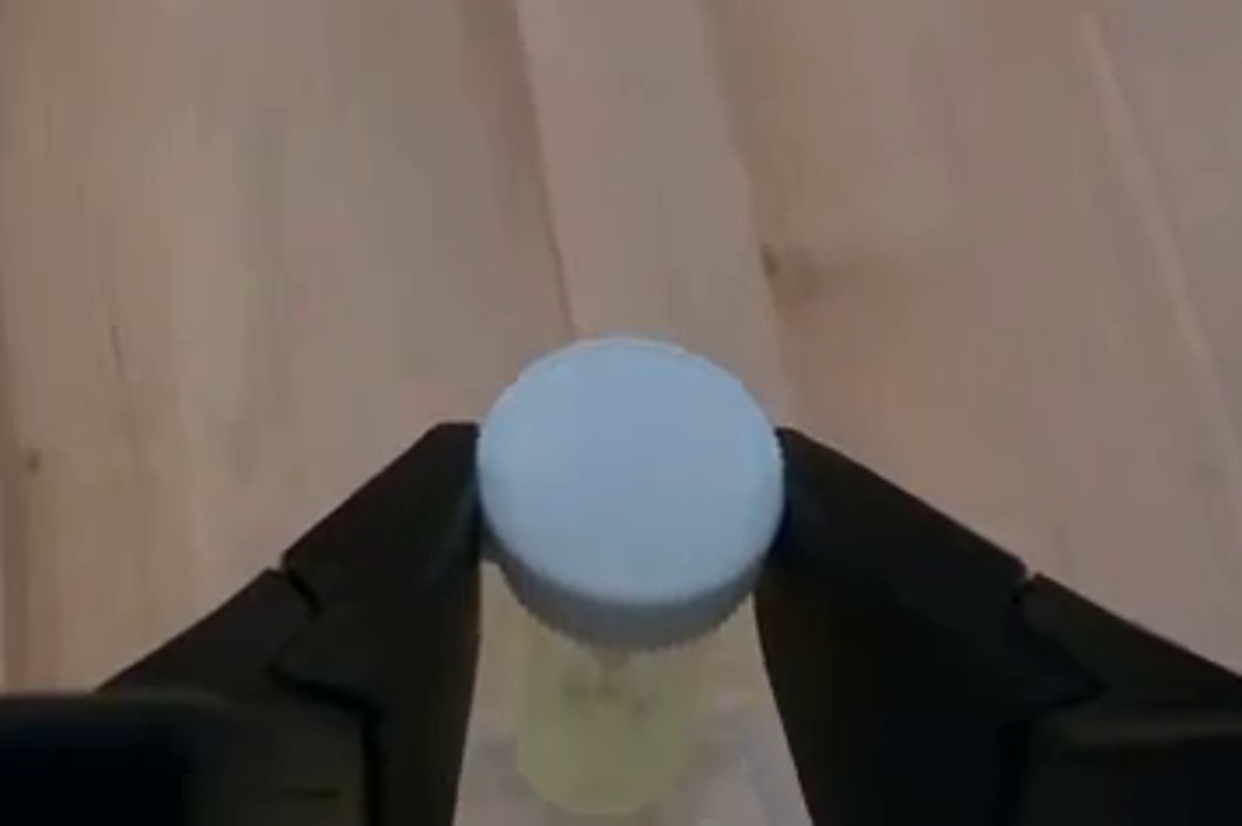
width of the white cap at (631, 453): 2.5 cm
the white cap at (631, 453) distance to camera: 9.6 cm
